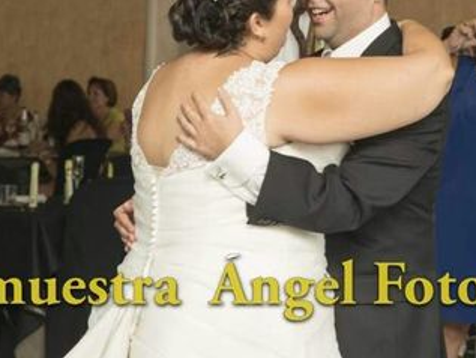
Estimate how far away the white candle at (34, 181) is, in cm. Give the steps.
Endpoints: (34, 161), (34, 206)
True size ≈ 23.1 cm
Size in pixels = 206 - 161 = 45 px
Focal length ≈ 1690 px
Depth = focal length * true size / size in pixels = 1690 * 23.1 / 45 = 867.5 cm
